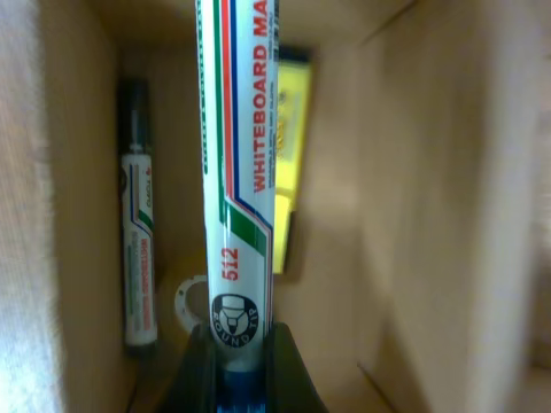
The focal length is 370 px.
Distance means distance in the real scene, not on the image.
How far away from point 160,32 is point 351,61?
0.343 ft

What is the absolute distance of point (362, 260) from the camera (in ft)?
0.743

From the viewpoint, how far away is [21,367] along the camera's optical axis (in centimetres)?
19.9

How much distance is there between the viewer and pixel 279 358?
2.86 inches

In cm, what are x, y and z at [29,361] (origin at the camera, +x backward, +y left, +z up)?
(-20.0, 14.0, -8.9)

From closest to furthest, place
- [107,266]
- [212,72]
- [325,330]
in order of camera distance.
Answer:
[212,72] → [107,266] → [325,330]

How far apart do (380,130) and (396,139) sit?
1.0cm

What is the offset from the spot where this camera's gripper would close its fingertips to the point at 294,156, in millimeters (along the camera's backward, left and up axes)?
(-111, -18, 62)

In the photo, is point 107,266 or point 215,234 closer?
point 215,234

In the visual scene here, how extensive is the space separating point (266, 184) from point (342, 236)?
155mm

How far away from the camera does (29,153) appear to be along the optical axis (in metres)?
0.188

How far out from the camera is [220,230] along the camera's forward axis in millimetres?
76

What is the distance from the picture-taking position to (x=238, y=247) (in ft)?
0.251

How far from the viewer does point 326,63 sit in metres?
0.209

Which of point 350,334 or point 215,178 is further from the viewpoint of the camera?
point 350,334

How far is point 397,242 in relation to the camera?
225 millimetres

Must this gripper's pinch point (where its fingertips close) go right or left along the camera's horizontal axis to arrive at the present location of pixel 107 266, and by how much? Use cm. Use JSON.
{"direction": "left", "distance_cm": 6.9}

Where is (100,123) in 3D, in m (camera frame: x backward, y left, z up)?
(-0.162, 0.079, 0.038)

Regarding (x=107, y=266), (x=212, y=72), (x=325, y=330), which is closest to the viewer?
(x=212, y=72)

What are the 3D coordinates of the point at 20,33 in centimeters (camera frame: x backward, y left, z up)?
(-18.0, 13.2, 9.0)

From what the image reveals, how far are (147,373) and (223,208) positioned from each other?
0.541ft

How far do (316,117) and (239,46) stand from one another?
150 mm

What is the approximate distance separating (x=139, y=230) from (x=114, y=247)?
0.56 inches

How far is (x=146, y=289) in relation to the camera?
17.9 centimetres

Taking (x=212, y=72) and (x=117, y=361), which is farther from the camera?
(x=117, y=361)

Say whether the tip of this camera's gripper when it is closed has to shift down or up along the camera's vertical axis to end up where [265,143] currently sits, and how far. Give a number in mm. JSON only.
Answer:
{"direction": "up", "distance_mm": 47}

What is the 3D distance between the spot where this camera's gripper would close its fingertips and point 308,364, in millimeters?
150
